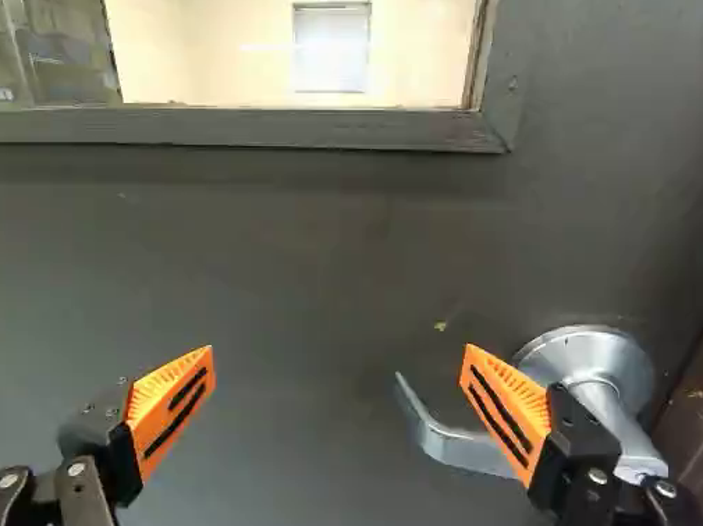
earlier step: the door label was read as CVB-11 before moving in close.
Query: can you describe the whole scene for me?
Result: a dark grey door fills most of the view, with a silver lever handle at the lower right and a framed window at the top showing a bright room. two orange and black gripper fingers reach in from the bottom, and the right one overlaps the handle.
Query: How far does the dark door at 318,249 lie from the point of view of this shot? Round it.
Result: 0.22 m
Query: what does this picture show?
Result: it shows a gripper with orange fingers up close to a dark door with a metal lever handle.
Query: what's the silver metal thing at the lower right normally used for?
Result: opening the door
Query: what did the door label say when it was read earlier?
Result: the door label said CVB-11.
